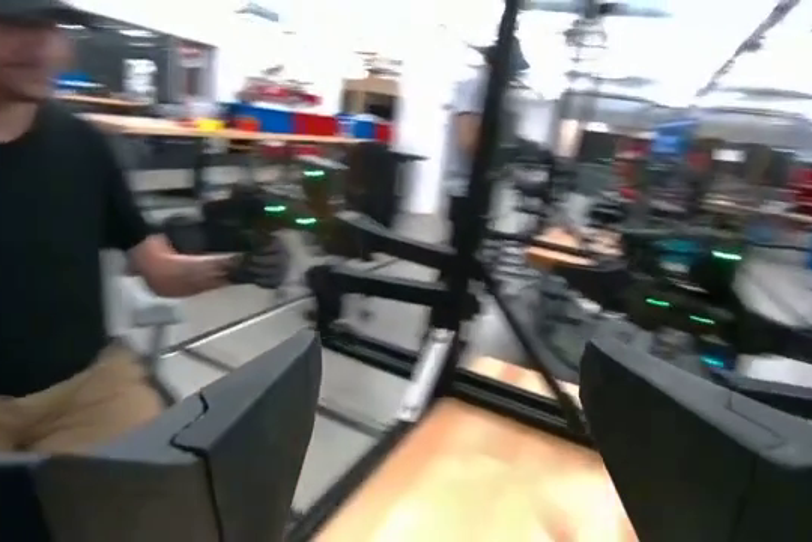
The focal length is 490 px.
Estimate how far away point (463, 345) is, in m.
0.77
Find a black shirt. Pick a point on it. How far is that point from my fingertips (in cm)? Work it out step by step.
Where the fingertips would meet: at (455, 350), depth ≈ 10.9 cm
Black shirt: at (30, 197), depth ≈ 79.7 cm
Ahead = object depth - fingertip depth = 79.7 - 10.9 = 68.8 cm
Right of the fingertips ≈ -63.2 cm
Down from the fingertips ≈ -13.3 cm
Straight-line distance = √(ahead² + right² + down²) = √(68.8² + (-63.2)² + (-13.3)²) = 94.4 cm
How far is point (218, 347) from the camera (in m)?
2.48
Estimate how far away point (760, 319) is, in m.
0.58
